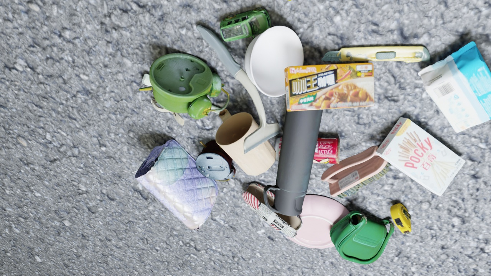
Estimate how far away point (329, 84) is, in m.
0.591
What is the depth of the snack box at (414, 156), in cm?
68.0
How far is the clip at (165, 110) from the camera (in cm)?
75.3
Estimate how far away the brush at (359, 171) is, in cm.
73.5
